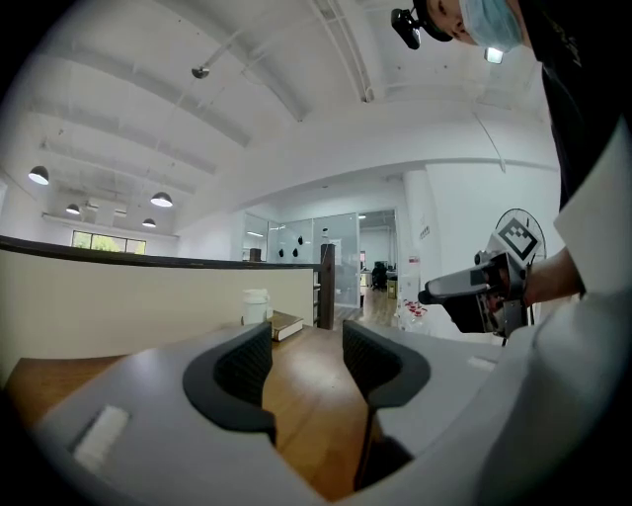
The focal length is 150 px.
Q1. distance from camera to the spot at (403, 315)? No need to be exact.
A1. Around 1.7 m.

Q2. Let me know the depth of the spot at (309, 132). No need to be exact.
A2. Approximately 2.1 m.

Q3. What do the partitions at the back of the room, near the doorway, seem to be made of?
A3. They seem to be made of glass.

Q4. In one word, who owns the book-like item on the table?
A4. Unknown

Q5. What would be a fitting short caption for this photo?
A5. Gripper's view of an office

